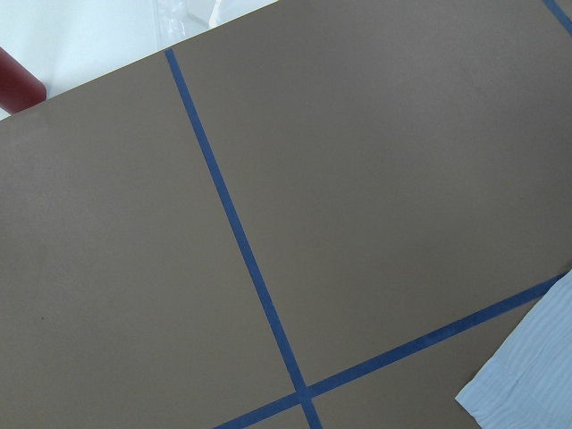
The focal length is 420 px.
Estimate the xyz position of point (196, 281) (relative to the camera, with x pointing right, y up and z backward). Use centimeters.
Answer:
(-8.7, -6.3, -40.2)

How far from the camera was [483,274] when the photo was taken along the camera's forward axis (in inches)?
14.69

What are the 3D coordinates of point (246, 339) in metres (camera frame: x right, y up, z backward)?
(-0.037, -0.112, -0.381)

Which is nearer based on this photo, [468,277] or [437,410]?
[437,410]

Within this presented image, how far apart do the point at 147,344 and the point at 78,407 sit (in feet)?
0.274

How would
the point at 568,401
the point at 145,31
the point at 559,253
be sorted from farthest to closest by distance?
the point at 145,31
the point at 559,253
the point at 568,401

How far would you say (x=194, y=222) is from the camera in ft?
1.373

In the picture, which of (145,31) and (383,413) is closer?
(383,413)

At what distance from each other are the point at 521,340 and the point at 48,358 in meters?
0.432

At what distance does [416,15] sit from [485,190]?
0.211 metres

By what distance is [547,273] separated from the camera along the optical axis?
367 millimetres

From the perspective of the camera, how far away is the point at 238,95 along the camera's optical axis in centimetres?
45.4

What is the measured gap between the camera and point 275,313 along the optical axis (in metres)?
0.385

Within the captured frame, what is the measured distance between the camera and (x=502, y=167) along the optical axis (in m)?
0.398

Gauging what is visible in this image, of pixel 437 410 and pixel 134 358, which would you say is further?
pixel 134 358

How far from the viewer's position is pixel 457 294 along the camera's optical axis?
371 millimetres

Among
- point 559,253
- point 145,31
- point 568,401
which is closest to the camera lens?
point 568,401

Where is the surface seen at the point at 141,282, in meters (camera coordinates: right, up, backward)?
(-0.142, -0.065, -0.407)

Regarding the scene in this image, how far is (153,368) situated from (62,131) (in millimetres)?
281

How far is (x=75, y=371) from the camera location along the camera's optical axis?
39.1cm

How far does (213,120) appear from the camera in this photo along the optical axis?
44.9cm

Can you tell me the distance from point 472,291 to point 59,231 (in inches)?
16.15

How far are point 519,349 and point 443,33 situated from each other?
0.325 metres
